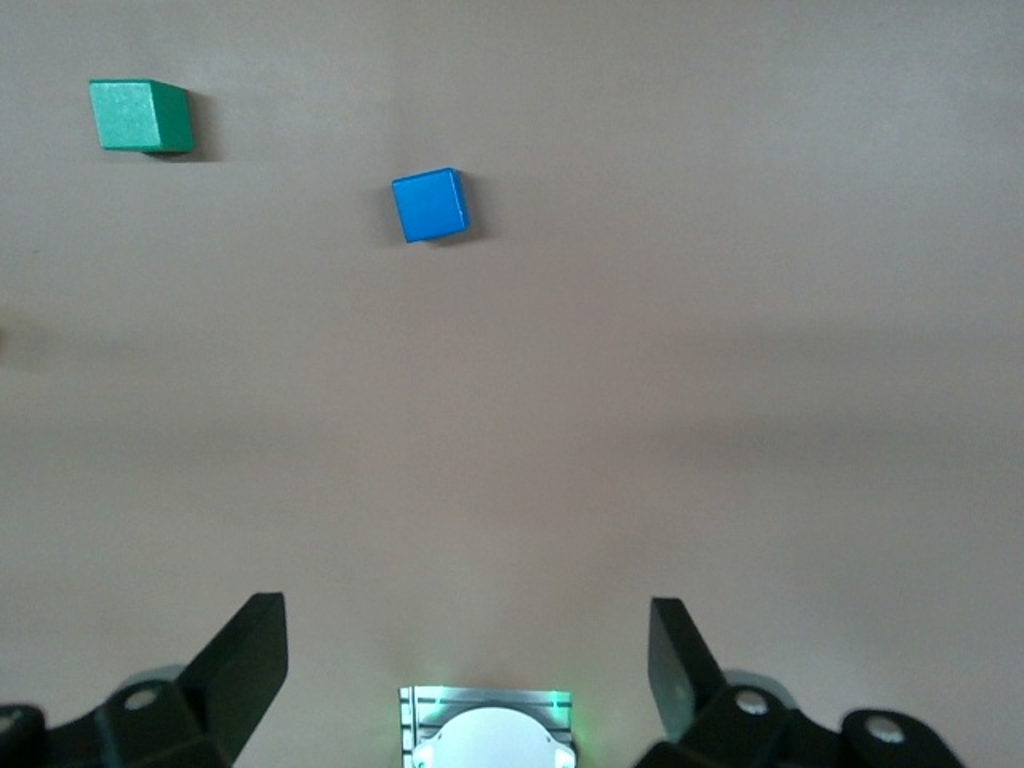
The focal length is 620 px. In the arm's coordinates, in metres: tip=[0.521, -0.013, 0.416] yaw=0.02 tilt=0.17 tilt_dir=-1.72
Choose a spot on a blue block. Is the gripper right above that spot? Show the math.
Blue block: pixel (428, 199)
Spot straight below the gripper: (512, 321)
Gap right in the image ≈ -0.064 m
Gap up in the image ≈ 0.108 m
Image right, in the arm's axes = (cos(yaw), sin(yaw)) = (cos(0.02), sin(0.02)) = (1.000, 0.020)
Image up, in the arm's axes = (-sin(yaw), cos(yaw)) = (-0.020, 1.000)
Move = gap right * image right + gap up * image up = -0.064 * (1.000, 0.020) + 0.108 * (-0.020, 1.000) = (-0.066, 0.107) m
Target = tip + move = (0.521, -0.013) + (-0.066, 0.107) = (0.455, 0.094) m
Distance to move = sqrt((-0.066)^2 + 0.107^2) = 0.126 m
Lined up (within 0.02 m)? 0.126 >= 0.02, so no
